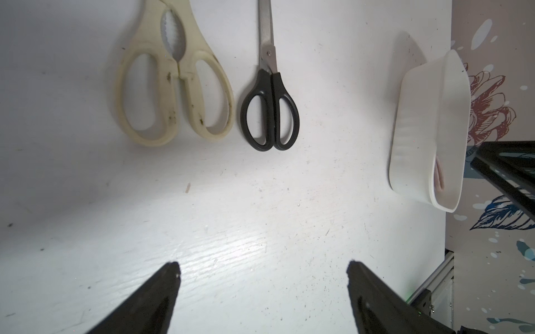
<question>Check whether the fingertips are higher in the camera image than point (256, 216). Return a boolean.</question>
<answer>False.</answer>
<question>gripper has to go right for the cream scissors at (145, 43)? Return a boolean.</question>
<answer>False</answer>
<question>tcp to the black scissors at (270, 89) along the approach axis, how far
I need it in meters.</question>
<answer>0.130 m.</answer>
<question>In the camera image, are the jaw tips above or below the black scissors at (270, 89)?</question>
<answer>Below.</answer>
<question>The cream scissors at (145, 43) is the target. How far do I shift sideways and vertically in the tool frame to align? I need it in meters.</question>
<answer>Left: 0.080 m, then up: 0.099 m.</answer>
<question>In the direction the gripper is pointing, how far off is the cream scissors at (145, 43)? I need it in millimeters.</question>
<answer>85 mm.</answer>
